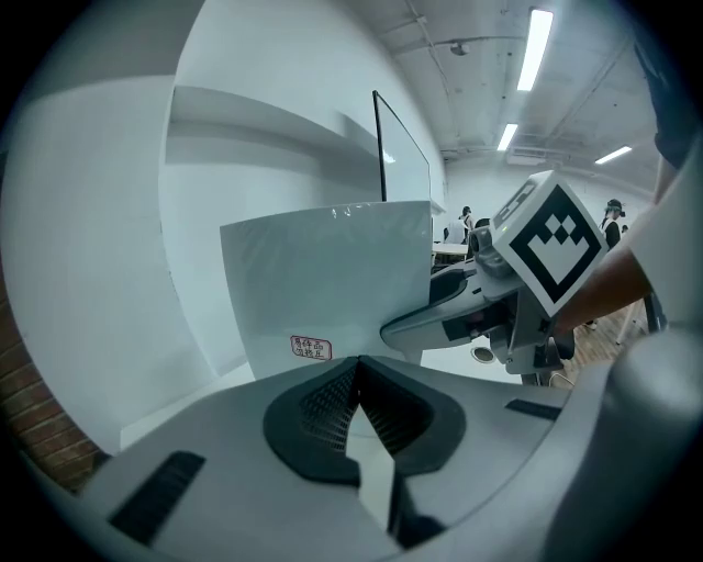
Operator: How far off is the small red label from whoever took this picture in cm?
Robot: 16.7 centimeters
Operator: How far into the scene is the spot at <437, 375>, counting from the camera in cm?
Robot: 7.4 centimeters
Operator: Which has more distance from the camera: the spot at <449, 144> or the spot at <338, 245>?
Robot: the spot at <449, 144>
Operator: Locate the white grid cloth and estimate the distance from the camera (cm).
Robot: not in this picture
